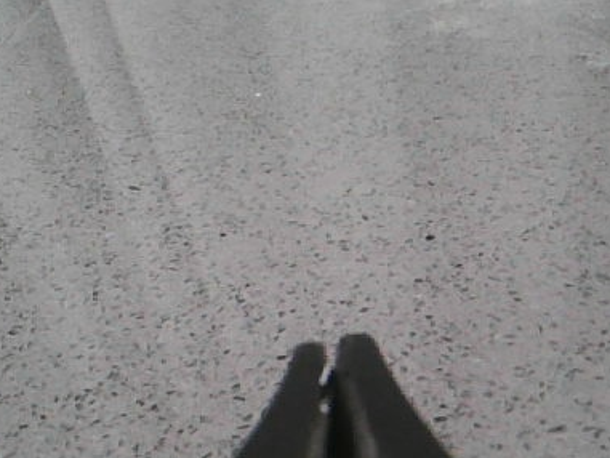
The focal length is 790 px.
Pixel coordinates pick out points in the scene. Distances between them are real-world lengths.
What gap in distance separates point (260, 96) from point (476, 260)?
6.86 inches

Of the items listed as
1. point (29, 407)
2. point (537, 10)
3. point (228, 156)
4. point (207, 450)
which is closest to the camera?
point (207, 450)

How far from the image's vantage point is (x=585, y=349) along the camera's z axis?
8.49 inches

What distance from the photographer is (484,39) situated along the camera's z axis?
1.392 ft

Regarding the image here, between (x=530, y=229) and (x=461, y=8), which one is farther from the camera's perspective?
(x=461, y=8)

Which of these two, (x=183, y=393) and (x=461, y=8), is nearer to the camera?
(x=183, y=393)

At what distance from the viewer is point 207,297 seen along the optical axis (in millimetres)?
255

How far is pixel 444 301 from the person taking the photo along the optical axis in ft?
0.79

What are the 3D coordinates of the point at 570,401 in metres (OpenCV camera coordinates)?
(0.067, 0.043, 0.201)

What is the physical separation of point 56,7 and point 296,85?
25.4 centimetres

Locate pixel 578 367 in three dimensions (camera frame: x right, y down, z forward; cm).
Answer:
(7.3, 3.7, 21.0)

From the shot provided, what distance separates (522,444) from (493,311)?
0.05 m

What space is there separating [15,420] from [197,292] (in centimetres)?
6.6

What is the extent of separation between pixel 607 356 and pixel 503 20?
28.4cm

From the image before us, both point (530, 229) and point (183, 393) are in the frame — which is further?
point (530, 229)

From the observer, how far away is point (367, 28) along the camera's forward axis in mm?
461

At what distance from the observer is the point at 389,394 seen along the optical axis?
3.77 inches

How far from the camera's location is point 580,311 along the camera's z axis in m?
0.23

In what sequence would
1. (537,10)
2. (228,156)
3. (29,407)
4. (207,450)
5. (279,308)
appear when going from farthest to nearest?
(537,10) > (228,156) > (279,308) > (29,407) > (207,450)

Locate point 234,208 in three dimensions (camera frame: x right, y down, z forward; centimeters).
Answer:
(-2.7, -0.8, 30.0)

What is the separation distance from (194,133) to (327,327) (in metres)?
0.16

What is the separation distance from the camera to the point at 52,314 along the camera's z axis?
0.26 meters

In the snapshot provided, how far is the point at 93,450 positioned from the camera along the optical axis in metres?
0.21
